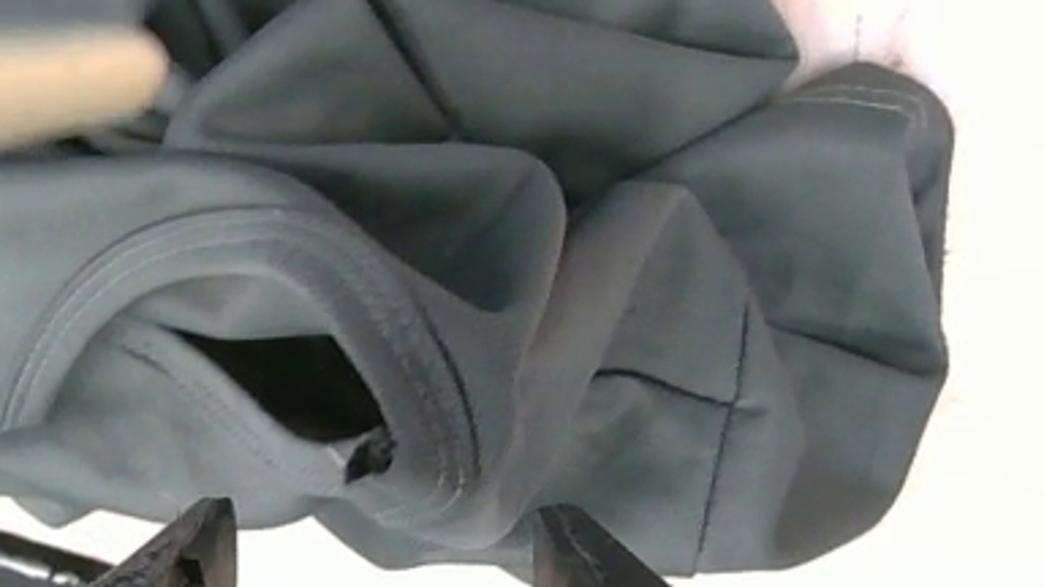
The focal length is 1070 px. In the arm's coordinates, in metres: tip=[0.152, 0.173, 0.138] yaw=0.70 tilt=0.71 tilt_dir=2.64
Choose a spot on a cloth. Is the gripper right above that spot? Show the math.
Cloth: pixel (479, 229)
Spot straight below the gripper: (399, 520)
Error right in the image: about -0.002 m
Error up in the image: about 0.037 m
Image right, in the arm's axes = (cos(yaw), sin(yaw)) = (cos(0.70), sin(0.70)) = (0.765, 0.644)
Image up, in the arm's axes = (-sin(yaw), cos(yaw)) = (-0.644, 0.765)
Move = error right * image right + error up * image up = -0.002 * (0.765, 0.644) + 0.037 * (-0.644, 0.765) = (-0.025, 0.027) m
New position = tip + move = (0.152, 0.173) + (-0.025, 0.027) = (0.127, 0.200) m
Length of the move = sqrt((-0.025)^2 + 0.027^2) = 0.037 m
Lined up (within 0.02 m)? 0.037 >= 0.02, so no
